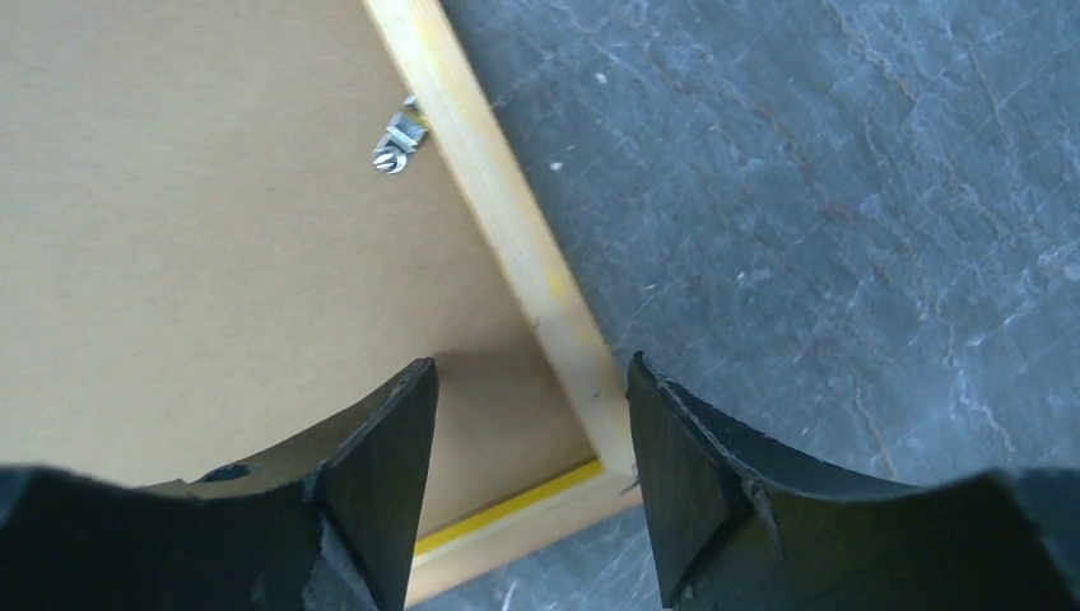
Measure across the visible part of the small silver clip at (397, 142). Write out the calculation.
Actual size: about 1.9 cm
Endpoints: (379, 170), (419, 110)
Size in pixels = sqrt((419 - 379)^2 + (170 - 110)^2) = 72 px
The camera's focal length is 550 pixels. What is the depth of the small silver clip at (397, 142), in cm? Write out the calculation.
Distance from the camera = focal length * actual size / size in pixels = 550 * 1.9 / 72 = 14.5 cm
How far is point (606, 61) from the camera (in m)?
0.147
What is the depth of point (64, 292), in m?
0.147
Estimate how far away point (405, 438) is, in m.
0.112
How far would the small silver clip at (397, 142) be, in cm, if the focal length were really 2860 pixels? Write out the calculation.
Distance from the camera = focal length * actual size / size in pixels = 2860 * 1.9 / 72 = 75.5 cm
